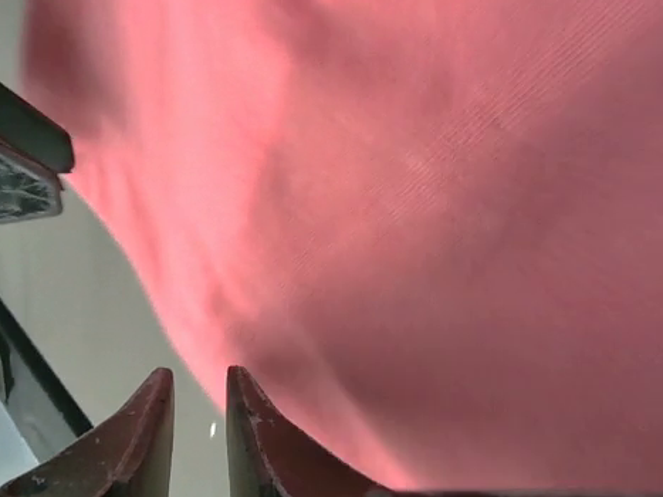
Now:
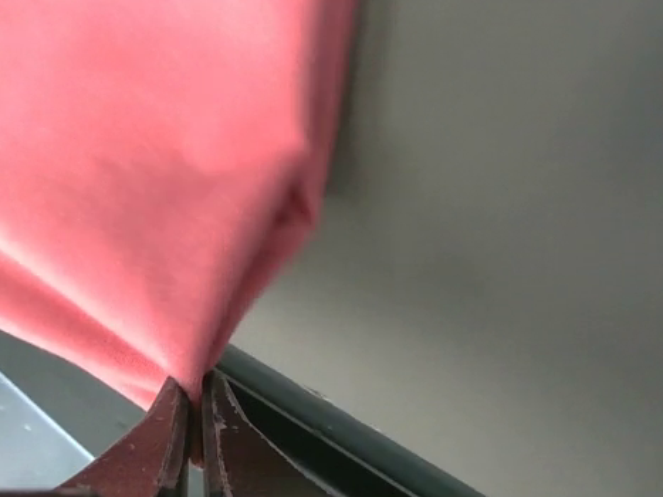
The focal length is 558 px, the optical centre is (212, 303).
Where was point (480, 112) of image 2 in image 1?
out of view
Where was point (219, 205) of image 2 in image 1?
out of view
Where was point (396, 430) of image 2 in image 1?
out of view
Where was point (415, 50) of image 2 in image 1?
out of view
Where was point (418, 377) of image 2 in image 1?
out of view
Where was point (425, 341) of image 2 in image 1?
out of view
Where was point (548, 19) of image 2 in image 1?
out of view
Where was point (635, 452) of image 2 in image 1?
out of view
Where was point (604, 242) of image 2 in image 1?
out of view
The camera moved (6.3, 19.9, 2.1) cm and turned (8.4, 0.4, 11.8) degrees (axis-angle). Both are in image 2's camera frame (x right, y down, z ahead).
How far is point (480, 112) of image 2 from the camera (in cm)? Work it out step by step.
Match in image 1: out of view, so can't triangulate
Estimated depth ≈ 12.5 cm
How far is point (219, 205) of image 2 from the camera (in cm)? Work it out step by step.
Match in image 1: out of view, so can't triangulate
Estimated depth ≈ 14.7 cm
